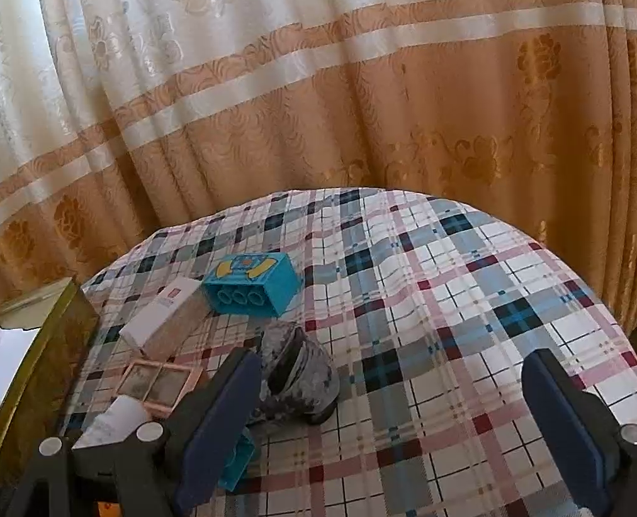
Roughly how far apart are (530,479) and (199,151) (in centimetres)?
48.5

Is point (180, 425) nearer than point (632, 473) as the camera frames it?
No

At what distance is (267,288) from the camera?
0.27m

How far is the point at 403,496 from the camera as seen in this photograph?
0.461ft

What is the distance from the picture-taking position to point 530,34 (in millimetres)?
455

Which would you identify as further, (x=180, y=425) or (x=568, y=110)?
(x=568, y=110)

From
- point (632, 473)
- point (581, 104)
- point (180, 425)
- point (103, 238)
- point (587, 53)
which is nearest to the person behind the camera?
point (632, 473)

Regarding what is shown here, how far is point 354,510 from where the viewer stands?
0.14 meters

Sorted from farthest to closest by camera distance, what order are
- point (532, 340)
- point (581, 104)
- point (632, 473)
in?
point (581, 104) > point (532, 340) > point (632, 473)

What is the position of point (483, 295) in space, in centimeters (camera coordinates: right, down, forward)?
(9.8, 2.3, 21.5)

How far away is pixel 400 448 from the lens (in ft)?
0.53

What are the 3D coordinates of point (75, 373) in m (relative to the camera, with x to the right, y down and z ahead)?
(-0.228, 0.104, 0.292)

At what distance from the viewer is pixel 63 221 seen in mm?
523

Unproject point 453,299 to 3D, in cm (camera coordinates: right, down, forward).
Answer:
(8.2, 2.5, 22.5)

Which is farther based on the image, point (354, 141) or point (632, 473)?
point (354, 141)

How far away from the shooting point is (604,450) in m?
0.06

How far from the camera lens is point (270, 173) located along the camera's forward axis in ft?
1.62

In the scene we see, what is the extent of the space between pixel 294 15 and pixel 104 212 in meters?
0.46

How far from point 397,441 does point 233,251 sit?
268mm

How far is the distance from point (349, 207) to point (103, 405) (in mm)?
285

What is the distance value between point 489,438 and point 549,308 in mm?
86

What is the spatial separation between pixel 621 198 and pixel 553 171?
13.2cm

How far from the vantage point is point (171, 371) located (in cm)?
24.9
